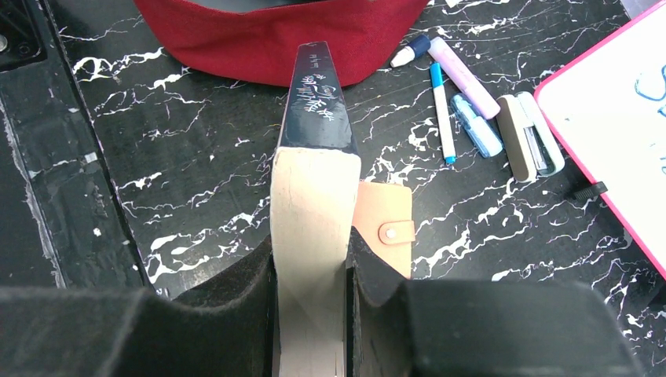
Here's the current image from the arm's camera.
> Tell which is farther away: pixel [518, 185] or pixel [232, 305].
pixel [518, 185]
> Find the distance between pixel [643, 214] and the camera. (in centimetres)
37.6
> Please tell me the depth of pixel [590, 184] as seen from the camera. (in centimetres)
39.4
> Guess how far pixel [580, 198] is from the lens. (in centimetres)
39.9
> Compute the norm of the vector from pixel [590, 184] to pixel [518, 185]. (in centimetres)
7.9
